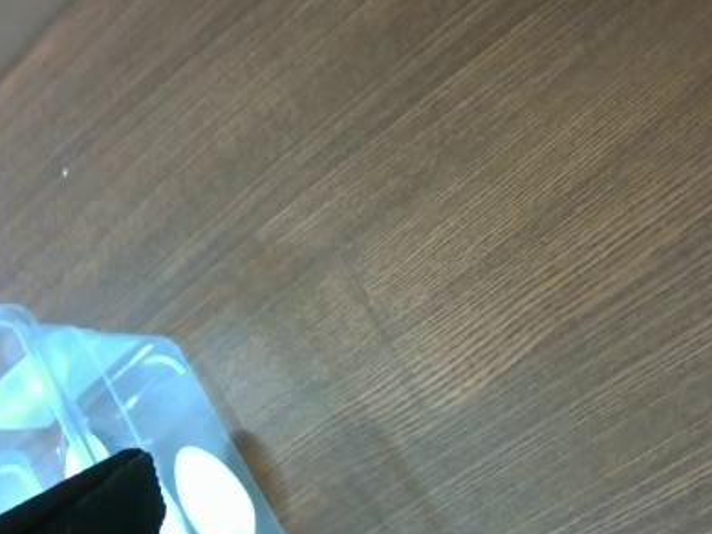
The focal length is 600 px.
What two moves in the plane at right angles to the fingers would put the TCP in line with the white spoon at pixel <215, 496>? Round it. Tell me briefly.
The move is 12 cm left and 17 cm down.
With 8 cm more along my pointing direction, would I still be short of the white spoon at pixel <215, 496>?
yes
